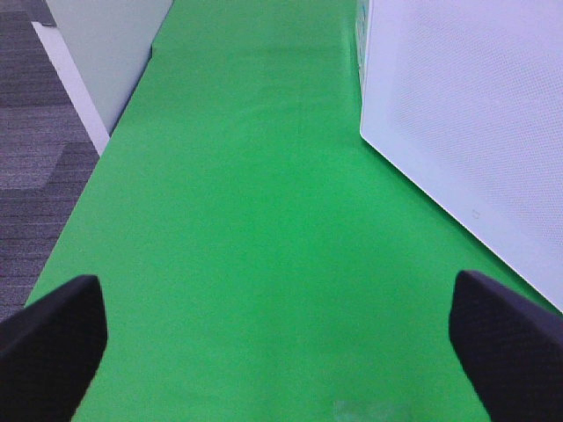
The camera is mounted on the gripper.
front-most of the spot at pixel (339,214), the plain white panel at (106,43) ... the spot at pixel (339,214)
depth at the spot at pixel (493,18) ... 31.3 cm
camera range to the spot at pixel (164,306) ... 41.0 cm
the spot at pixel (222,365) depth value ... 36.9 cm
